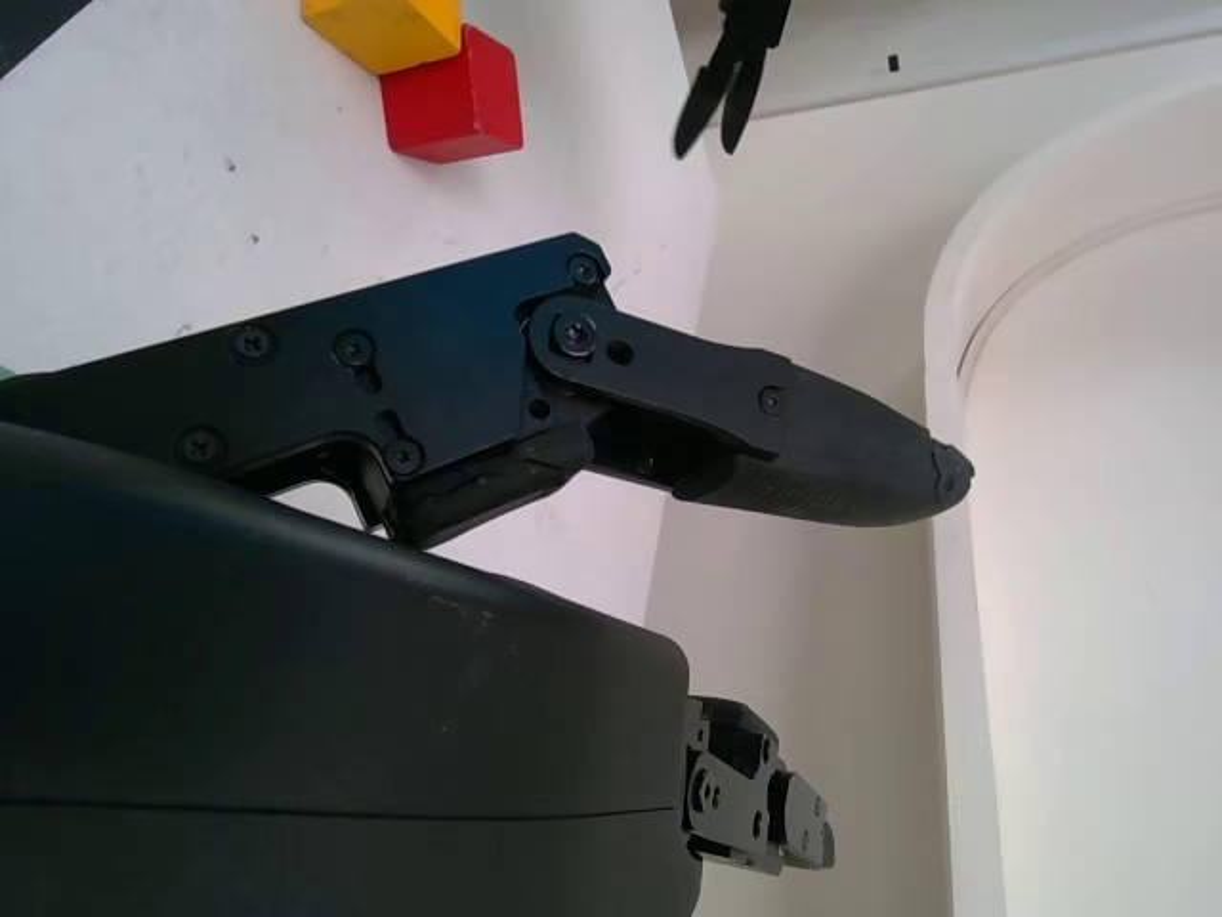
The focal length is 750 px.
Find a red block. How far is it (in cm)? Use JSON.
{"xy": [451, 109], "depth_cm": 34.2}
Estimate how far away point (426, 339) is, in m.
0.08
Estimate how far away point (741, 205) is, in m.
1.21
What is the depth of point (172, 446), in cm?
6.9
